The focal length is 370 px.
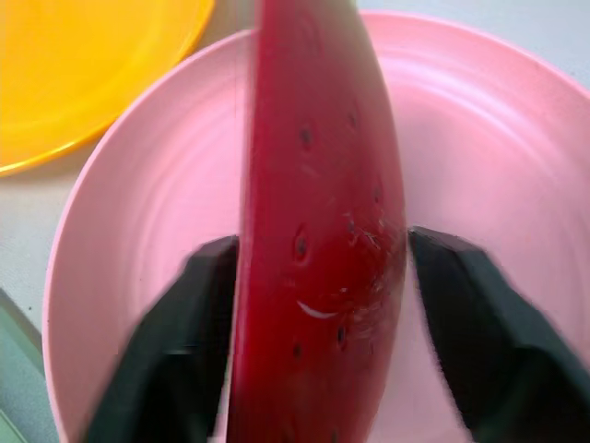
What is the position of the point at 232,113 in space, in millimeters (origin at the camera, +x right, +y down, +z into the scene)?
(-25, -48, 159)

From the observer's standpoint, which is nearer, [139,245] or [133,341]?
[133,341]

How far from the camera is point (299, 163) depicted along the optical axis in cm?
6.6

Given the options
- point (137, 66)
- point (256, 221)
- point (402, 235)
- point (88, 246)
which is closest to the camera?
point (256, 221)

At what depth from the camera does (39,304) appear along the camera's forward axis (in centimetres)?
14.0

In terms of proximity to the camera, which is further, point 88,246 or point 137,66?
point 137,66

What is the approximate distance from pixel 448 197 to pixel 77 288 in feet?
0.466

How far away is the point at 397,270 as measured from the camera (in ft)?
0.337

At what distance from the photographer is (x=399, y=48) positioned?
0.502 ft

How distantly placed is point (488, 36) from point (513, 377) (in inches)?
5.27

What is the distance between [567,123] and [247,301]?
147 millimetres

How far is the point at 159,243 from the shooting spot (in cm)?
14.3

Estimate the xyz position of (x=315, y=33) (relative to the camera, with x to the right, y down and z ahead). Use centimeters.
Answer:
(0.5, -3.6, 6.9)

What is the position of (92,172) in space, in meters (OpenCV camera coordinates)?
(-0.076, -0.019, 0.139)

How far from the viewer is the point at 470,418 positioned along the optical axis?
0.072m

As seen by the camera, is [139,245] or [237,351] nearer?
[237,351]

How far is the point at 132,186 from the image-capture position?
147mm

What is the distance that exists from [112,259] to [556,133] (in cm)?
17.9

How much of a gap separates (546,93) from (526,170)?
3.0cm

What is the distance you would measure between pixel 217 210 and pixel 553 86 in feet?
0.456

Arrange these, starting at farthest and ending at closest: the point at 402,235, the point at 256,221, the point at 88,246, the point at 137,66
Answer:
1. the point at 137,66
2. the point at 88,246
3. the point at 402,235
4. the point at 256,221

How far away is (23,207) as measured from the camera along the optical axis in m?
0.158

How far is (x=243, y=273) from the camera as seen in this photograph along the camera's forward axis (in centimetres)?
6.1
